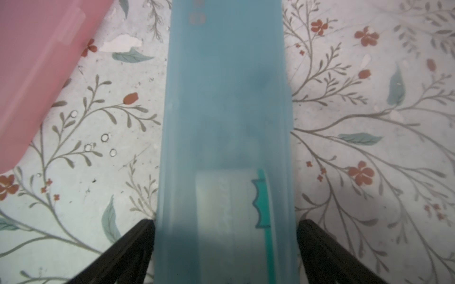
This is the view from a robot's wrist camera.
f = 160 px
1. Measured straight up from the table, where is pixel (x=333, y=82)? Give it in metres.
approximately 0.000 meters
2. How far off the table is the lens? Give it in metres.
approximately 0.109 meters
